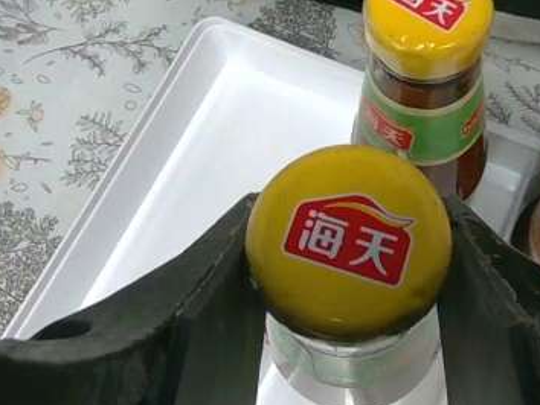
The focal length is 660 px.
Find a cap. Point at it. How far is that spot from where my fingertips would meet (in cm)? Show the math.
Where the fingertips would meet: pixel (352, 209), depth ≈ 14.9 cm
Cap: pixel (347, 227), depth ≈ 10.7 cm
Forward = object depth - fingertip depth = 10.7 - 14.9 = -4.2 cm
Right of the fingertips ≈ -0.1 cm
Down from the fingertips ≈ -0.2 cm
Total distance = √(forward² + right² + down²) = √((-4.2)² + (-0.1)² + (-0.2)²) = 4.2 cm
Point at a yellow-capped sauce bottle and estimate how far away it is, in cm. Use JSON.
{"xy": [427, 5], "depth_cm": 16.5}
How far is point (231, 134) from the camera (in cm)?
36.5
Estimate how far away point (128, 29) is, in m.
0.399
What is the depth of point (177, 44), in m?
0.393
